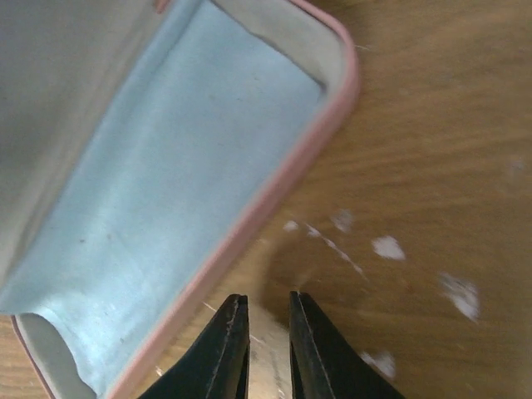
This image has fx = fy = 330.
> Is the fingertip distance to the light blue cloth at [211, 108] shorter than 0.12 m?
Yes
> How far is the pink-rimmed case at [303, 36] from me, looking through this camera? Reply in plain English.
Maybe 0.097 m.
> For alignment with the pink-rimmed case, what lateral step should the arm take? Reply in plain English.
Maybe 0.010 m to the right.
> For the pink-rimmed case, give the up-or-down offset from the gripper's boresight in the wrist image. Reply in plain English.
Offset is 0.073 m up.
